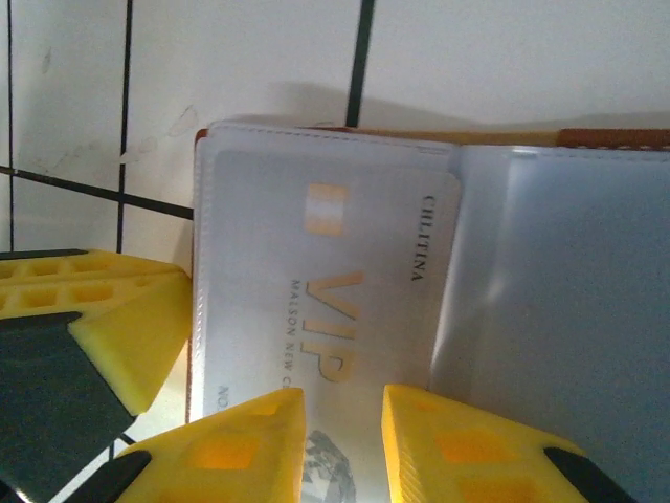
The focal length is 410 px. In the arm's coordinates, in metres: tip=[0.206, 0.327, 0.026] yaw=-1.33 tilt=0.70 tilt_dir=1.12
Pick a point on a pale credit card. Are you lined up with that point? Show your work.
Pale credit card: pixel (345, 283)
Going straight down, the gripper lands at: (345, 407)
Gap right in the picture ≈ 0.002 m
Gap up in the picture ≈ 0.028 m
Picture right, in the arm's axes = (cos(yaw), sin(yaw)) = (cos(-1.33), sin(-1.33)) = (0.238, -0.971)
Picture up, in the arm's axes = (-sin(yaw), cos(yaw)) = (0.971, 0.238)
Move = gap right · picture right + gap up · picture up = 0.002 · (0.238, -0.971) + 0.028 · (0.971, 0.238) = (0.028, 0.005) m
New position = tip + move = (0.206, 0.327) + (0.028, 0.005) = (0.234, 0.332) m
Length of the move = √(0.028² + 0.005²) = 0.028 m
Lined up (within 0.02 m)? 0.028 ≥ 0.02, so no
